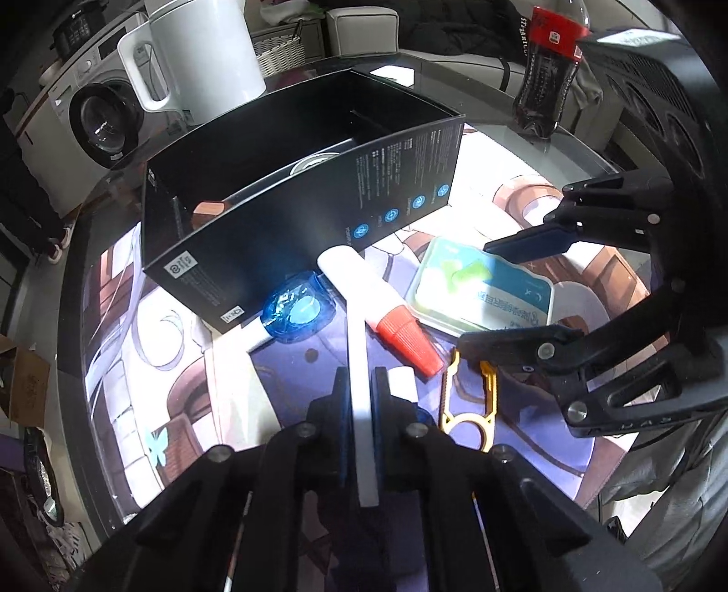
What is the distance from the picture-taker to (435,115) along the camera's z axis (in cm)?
13.5

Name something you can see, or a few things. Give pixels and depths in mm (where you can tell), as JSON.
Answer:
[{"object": "cola bottle", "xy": [546, 78]}, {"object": "white remote control", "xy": [360, 378]}, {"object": "round bench", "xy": [364, 32]}, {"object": "red cap", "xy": [409, 341], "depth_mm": 128}, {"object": "open black box", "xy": [291, 214], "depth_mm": 117}, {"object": "washing machine", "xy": [100, 123]}]

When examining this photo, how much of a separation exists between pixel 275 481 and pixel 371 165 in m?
0.127

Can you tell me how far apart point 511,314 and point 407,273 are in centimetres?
6.5

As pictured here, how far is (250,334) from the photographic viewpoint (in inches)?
5.57

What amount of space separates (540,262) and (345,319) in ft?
0.445

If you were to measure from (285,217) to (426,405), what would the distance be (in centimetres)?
11.1

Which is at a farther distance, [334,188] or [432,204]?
[432,204]

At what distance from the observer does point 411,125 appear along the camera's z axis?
0.158 metres

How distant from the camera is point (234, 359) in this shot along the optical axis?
0.479 ft

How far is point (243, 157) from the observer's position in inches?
7.17

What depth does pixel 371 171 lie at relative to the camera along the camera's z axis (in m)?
0.122

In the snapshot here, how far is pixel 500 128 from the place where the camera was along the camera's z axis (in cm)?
24.2

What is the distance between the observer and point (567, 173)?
20.8 cm

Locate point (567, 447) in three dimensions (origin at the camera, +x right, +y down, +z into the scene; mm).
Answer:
(115, 81, 110)

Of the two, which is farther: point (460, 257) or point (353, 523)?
point (460, 257)

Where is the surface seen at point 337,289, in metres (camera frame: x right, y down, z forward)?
(-0.013, -0.007, 0.145)

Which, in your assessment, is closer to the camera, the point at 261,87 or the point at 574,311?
the point at 574,311
